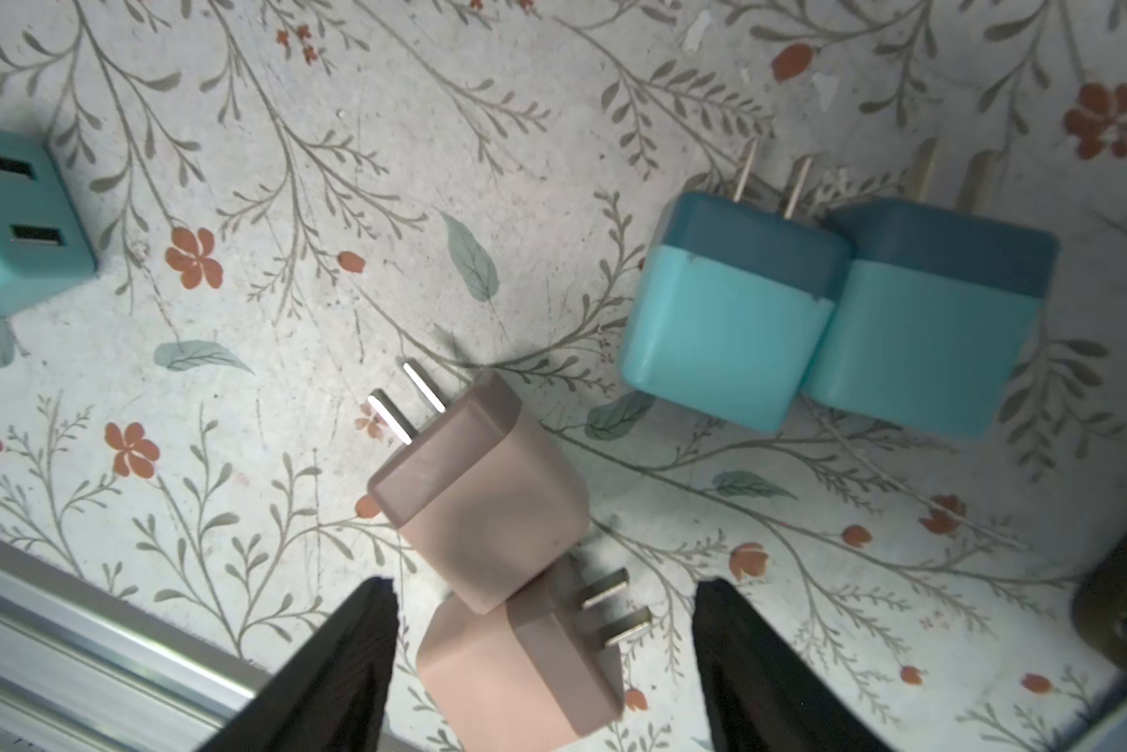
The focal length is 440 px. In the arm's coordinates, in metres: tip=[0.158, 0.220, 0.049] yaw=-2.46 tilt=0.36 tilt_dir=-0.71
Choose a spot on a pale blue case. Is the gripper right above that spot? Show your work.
Pale blue case: pixel (743, 274)
Spot straight below the gripper: (558, 560)
Error right in the picture ≈ 0.041 m
Error up in the picture ≈ 0.066 m
Picture right, in the arm's axes = (cos(yaw), sin(yaw)) = (cos(-2.46), sin(-2.46)) = (-0.777, -0.630)
Picture up, in the arm's axes = (-sin(yaw), cos(yaw)) = (0.630, -0.777)
Move = error right · picture right + error up · picture up = 0.041 · (-0.777, -0.630) + 0.066 · (0.630, -0.777) = (0.010, -0.077) m
Target = tip + move = (0.158, 0.220) + (0.010, -0.077) = (0.168, 0.143) m
Length of the move = √(0.010² + (-0.077)²) = 0.078 m
Lined up (within 0.02 m)? 0.078 ≥ 0.02, so no
